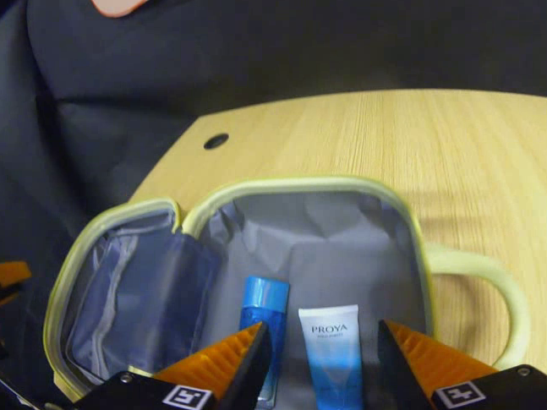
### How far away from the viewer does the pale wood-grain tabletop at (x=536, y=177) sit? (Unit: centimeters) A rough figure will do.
21

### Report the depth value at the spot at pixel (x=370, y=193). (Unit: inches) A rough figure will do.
9

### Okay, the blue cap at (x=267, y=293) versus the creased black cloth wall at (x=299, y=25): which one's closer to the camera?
blue cap

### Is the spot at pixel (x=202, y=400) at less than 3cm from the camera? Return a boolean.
false

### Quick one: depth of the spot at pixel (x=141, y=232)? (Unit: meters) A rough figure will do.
0.33

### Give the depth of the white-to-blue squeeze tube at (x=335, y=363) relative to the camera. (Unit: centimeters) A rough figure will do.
15

